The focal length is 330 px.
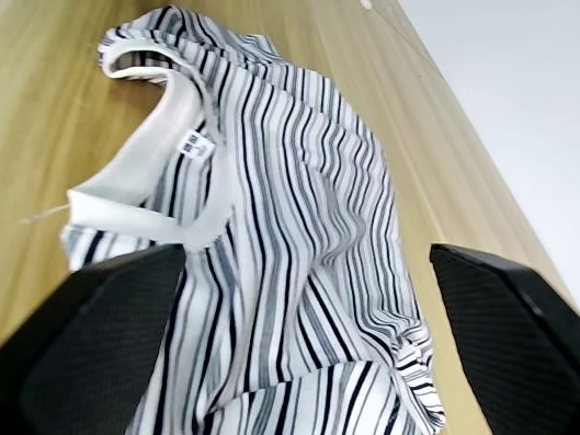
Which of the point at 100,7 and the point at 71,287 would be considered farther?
the point at 100,7

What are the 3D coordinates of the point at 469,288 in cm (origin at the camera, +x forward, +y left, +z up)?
(8.0, -4.2, -1.7)

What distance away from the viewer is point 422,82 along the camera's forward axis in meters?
0.624

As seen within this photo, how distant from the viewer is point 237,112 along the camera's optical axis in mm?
257

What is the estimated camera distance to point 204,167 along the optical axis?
205 mm

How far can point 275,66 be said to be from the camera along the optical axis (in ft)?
1.060

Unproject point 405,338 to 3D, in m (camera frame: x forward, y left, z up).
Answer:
(0.253, -0.087, -0.092)

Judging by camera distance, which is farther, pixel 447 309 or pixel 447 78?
pixel 447 78

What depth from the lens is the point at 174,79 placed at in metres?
0.210

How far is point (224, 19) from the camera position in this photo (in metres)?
0.345

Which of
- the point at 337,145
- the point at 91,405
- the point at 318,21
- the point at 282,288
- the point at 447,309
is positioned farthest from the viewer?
the point at 318,21

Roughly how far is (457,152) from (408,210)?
9.66 inches

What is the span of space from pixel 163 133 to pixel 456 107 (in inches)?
24.80

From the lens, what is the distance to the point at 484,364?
74 millimetres

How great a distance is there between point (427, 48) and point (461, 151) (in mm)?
308

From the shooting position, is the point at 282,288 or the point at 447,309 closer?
the point at 447,309

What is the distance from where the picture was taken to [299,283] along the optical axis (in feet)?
0.657

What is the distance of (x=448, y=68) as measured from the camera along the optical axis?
0.697 m

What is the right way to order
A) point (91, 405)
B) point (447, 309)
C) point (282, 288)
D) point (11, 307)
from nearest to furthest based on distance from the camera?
point (91, 405) → point (447, 309) → point (11, 307) → point (282, 288)

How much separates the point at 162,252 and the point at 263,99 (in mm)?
218

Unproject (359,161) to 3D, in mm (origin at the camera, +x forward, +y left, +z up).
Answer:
(337, -69, 56)

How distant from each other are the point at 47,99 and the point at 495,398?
9.59 inches

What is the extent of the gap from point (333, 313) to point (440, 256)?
11.8cm
